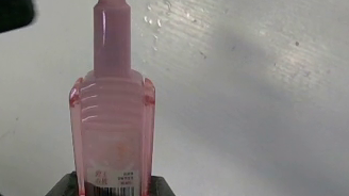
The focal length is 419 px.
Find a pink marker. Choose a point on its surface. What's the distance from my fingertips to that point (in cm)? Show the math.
Where the fingertips would meet: at (113, 186), depth: about 14.9 cm
Pink marker: at (111, 168), depth: about 13.4 cm
Ahead = object depth - fingertip depth = 13.4 - 14.9 = -1.5 cm
Right of the fingertips: about 0.0 cm
Down from the fingertips: about -0.7 cm
Distance = sqrt(ahead^2 + right^2 + down^2) = sqrt((-1.5)^2 + 0.0^2 + (-0.7)^2) = 1.7 cm
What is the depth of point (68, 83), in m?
0.429
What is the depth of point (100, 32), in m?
0.120
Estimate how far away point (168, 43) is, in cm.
38.0
